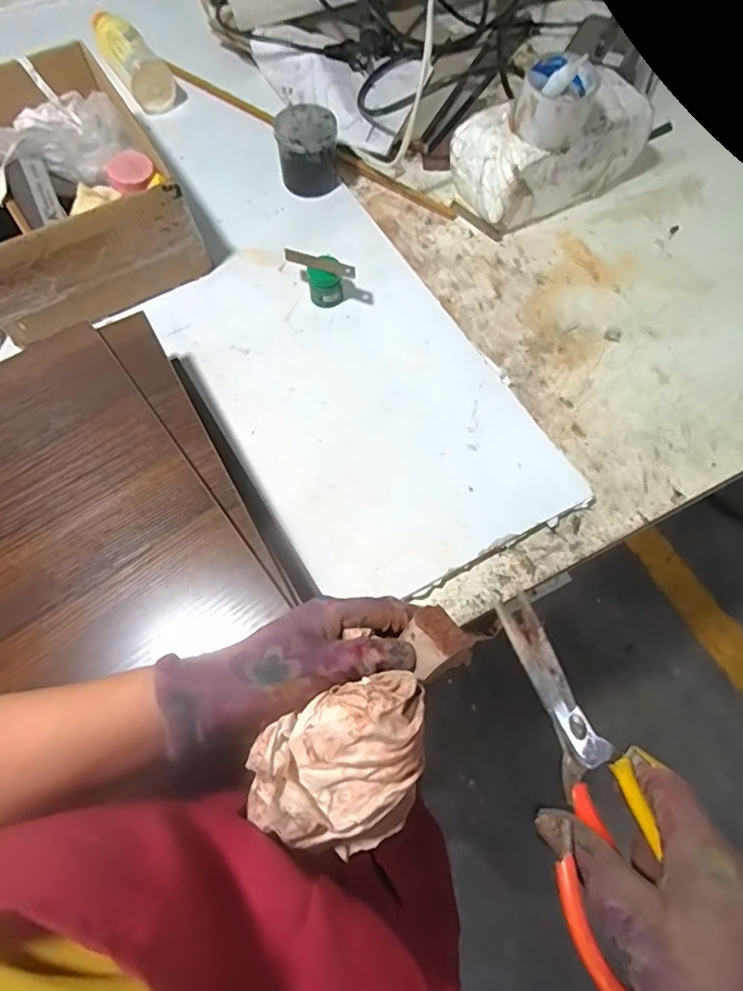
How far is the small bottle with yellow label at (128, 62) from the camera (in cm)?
78.5
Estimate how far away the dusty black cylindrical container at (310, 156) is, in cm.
72.5
